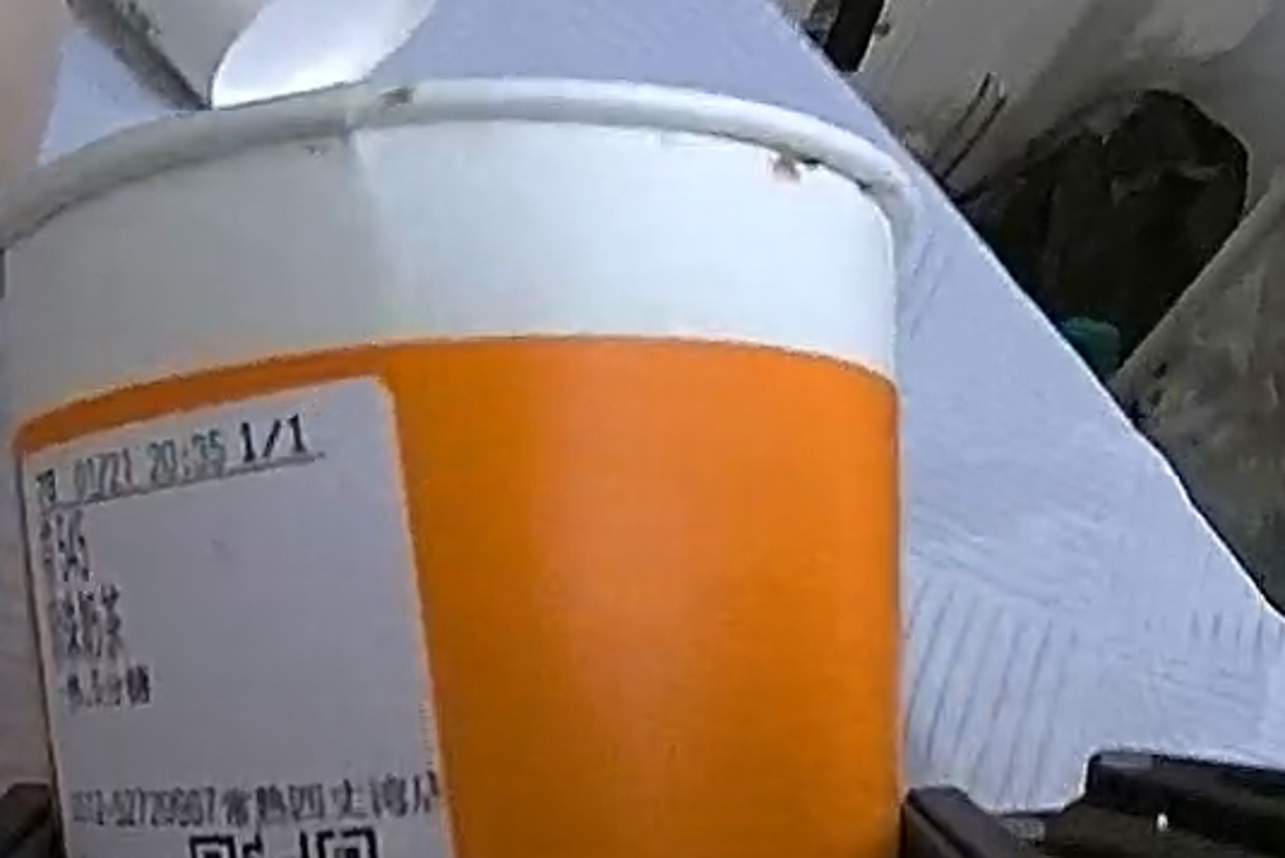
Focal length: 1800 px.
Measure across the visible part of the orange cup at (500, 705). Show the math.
Real span ≈ 6.1 cm
Edge pixels: (44, 703), (902, 707)
Span in the image = √((902 − 44)² + (707 − 703)²) = 858 px
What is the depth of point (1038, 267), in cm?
125.7
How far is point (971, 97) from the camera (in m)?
1.202
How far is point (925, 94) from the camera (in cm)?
116.8
